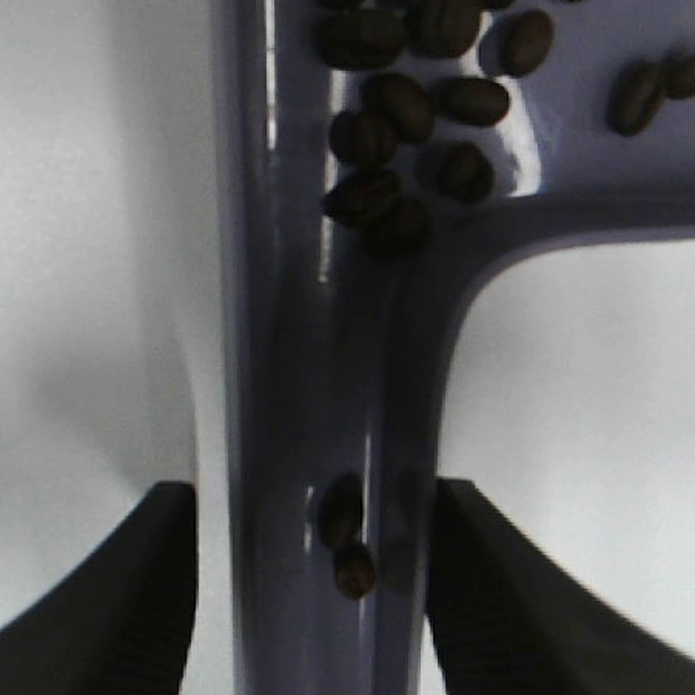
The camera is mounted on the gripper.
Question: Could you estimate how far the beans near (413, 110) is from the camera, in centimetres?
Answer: 11.4 cm

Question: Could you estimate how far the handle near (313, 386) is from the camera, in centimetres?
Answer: 12.7 cm

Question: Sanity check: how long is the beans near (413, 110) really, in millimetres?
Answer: 12 mm

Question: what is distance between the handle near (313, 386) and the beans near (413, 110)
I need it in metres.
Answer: 0.047 m

